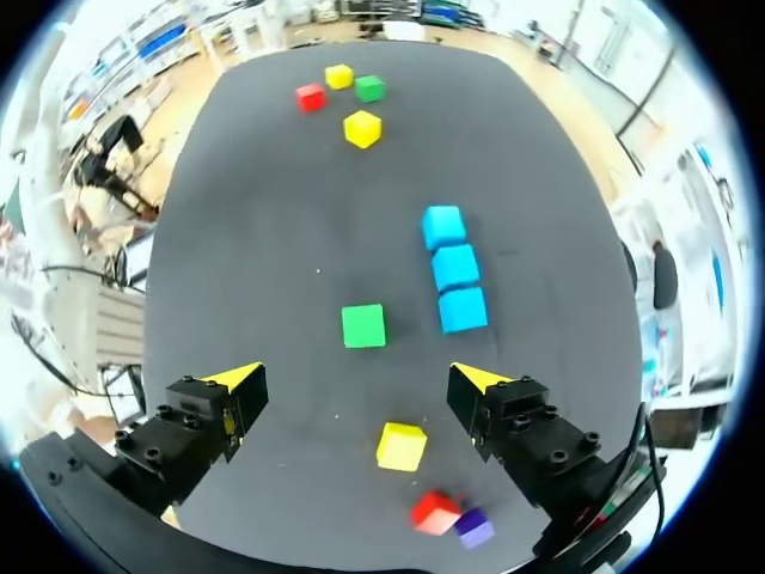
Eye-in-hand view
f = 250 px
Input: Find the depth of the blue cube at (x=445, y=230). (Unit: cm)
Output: Close to 20.7 cm.
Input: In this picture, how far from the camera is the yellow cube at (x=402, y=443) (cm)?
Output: 15.7 cm, roughly.
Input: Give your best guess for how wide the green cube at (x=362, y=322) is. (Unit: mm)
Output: Just about 30 mm.
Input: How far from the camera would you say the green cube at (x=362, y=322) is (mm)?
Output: I'd estimate 183 mm.
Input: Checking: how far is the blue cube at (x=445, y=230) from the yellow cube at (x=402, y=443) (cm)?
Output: About 17.5 cm, straight-line.
